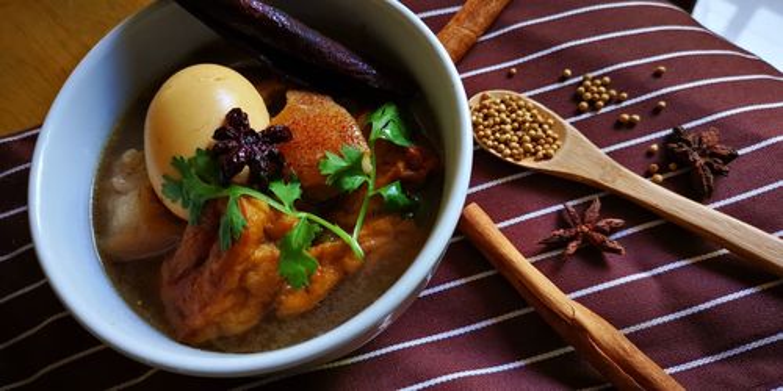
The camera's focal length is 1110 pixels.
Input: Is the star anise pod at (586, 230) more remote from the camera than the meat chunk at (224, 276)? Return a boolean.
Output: true
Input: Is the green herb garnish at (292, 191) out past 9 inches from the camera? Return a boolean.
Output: true
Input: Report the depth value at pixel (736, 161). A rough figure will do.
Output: approx. 45 centimetres
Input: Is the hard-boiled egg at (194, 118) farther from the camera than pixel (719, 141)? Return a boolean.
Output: false
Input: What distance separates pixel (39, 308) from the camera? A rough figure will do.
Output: approx. 43 centimetres
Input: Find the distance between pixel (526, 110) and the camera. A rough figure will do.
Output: approx. 46 centimetres
